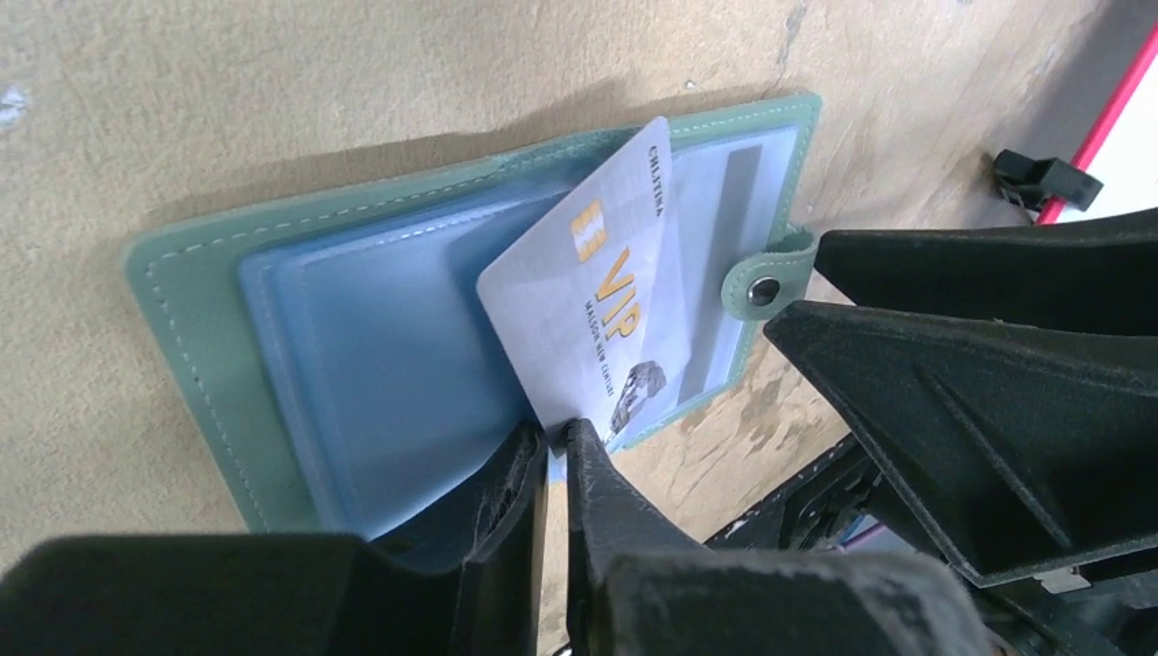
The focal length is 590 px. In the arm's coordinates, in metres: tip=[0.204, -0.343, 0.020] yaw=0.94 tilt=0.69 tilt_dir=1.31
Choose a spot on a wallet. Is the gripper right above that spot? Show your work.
Wallet: at (307, 297)
Where the gripper would land: (530, 406)
Error right in the image: about -0.046 m
Error up in the image: about 0.054 m
Image right, in the arm's axes = (cos(yaw), sin(yaw)) = (cos(0.94), sin(0.94)) = (0.590, 0.808)
Image up, in the arm's axes = (-sin(yaw), cos(yaw)) = (-0.808, 0.590)
Move = error right * image right + error up * image up = -0.046 * (0.590, 0.808) + 0.054 * (-0.808, 0.590) = (-0.071, -0.005) m
Target = tip + move = (0.204, -0.343) + (-0.071, -0.005) = (0.133, -0.348) m
Length of the move = sqrt((-0.071)^2 + (-0.005)^2) = 0.071 m
Lined up (within 0.02 m)? 0.071 >= 0.02, so no
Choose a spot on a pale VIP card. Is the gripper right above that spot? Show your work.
Pale VIP card: at (568, 283)
Where the gripper would land: (530, 406)
Error right in the image: about 0.001 m
Error up in the image: about 0.045 m
Image right, in the arm's axes = (cos(yaw), sin(yaw)) = (cos(0.94), sin(0.94)) = (0.590, 0.808)
Image up, in the arm's axes = (-sin(yaw), cos(yaw)) = (-0.808, 0.590)
Move = error right * image right + error up * image up = 0.001 * (0.590, 0.808) + 0.045 * (-0.808, 0.590) = (-0.036, 0.027) m
Target = tip + move = (0.204, -0.343) + (-0.036, 0.027) = (0.168, -0.316) m
Length of the move = sqrt((-0.036)^2 + 0.027^2) = 0.045 m
Lined up (within 0.02 m)? 0.045 >= 0.02, so no
